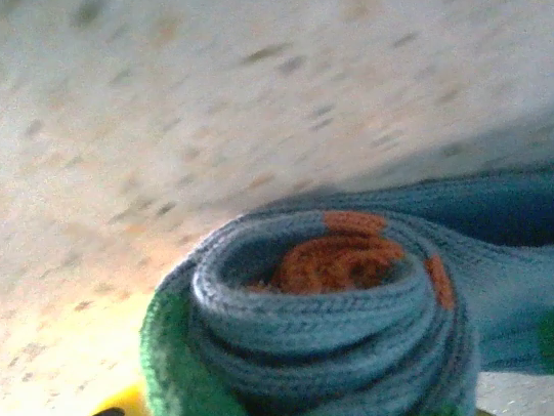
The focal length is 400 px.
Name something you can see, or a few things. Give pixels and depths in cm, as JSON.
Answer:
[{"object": "blue-grey sock", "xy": [329, 313], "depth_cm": 6.0}]

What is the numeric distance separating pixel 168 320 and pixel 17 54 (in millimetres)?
44

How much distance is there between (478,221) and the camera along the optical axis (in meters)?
0.084

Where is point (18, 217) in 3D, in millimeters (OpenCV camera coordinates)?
(-41, 2, 63)

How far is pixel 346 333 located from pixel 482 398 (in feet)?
0.662

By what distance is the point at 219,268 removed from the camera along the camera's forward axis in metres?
0.067

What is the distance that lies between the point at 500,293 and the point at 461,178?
0.026 m

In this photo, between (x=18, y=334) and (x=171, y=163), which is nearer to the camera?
(x=171, y=163)

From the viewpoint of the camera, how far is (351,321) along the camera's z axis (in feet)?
0.198

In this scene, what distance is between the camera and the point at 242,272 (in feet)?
0.232

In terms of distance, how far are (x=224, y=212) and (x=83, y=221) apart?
2.4 cm

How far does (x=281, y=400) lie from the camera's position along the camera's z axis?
6.0 cm

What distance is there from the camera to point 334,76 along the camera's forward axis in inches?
2.27

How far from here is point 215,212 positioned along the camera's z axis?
2.80 inches

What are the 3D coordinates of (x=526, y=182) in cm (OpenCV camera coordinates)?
(5.1, -0.5, 8.1)

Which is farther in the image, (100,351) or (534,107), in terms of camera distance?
(100,351)

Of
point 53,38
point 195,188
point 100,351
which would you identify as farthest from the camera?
point 100,351

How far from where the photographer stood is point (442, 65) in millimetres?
60
